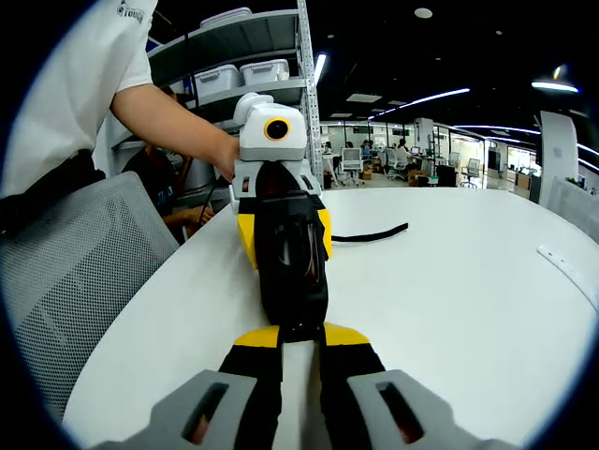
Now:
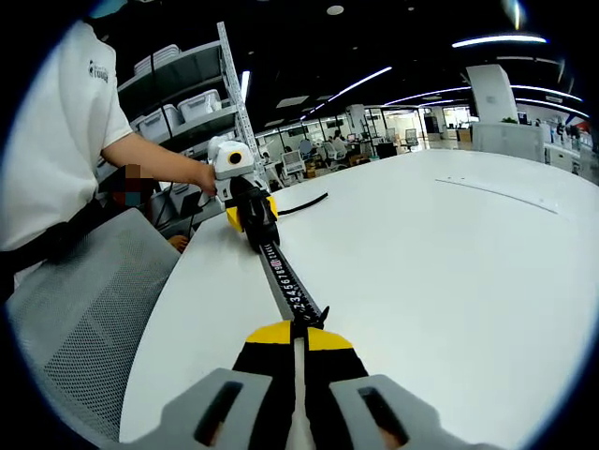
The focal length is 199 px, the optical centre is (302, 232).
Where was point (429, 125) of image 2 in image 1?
[491, 159]
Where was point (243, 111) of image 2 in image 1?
[312, 89]
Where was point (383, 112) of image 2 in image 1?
[450, 133]
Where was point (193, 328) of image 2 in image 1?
[129, 427]
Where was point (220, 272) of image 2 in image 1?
[198, 331]
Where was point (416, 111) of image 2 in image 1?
[482, 142]
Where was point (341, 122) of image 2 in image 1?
[407, 132]
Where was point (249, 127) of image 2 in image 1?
[315, 108]
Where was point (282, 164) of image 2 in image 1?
[340, 158]
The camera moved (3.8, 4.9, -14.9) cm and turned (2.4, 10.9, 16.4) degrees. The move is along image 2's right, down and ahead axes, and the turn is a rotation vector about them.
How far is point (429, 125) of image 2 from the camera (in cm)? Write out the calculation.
Match in image 1: (491, 159)
Lens distortion: too large to triangulate
Depth by eye ≈ 444.8 cm
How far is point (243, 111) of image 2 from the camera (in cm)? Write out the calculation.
Match in image 1: (312, 89)
Lens distortion: too large to triangulate
Depth by eye ≈ 93.0 cm
